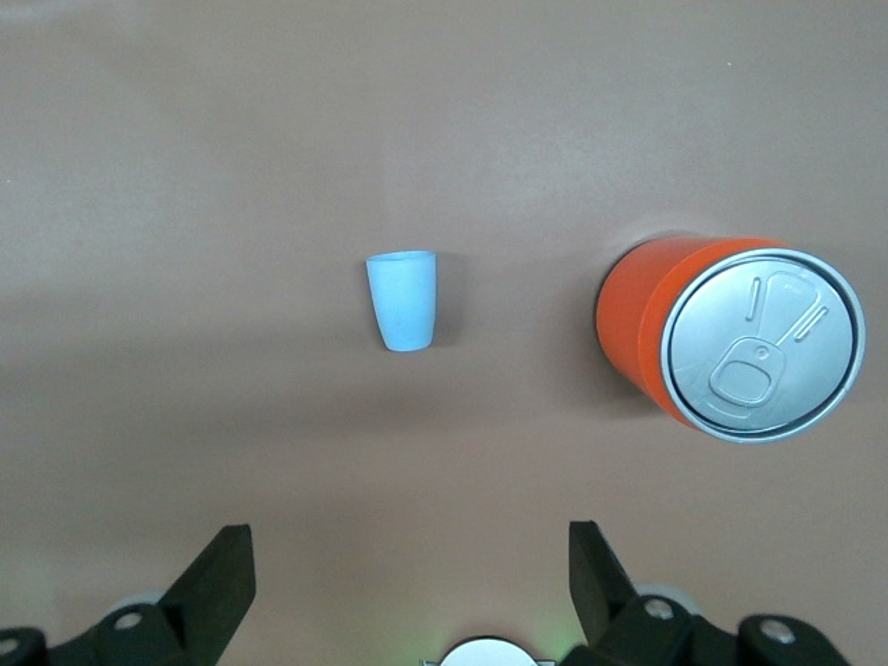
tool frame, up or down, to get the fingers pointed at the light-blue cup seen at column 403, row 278 up
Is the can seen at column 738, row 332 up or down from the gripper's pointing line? up
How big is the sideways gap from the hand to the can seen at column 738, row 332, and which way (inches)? right 9.8 inches
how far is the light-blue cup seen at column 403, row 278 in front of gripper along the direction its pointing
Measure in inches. roughly 16.3 inches
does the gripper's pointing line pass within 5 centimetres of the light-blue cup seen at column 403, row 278 no
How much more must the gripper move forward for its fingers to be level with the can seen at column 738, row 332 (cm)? roughly 27.3 centimetres
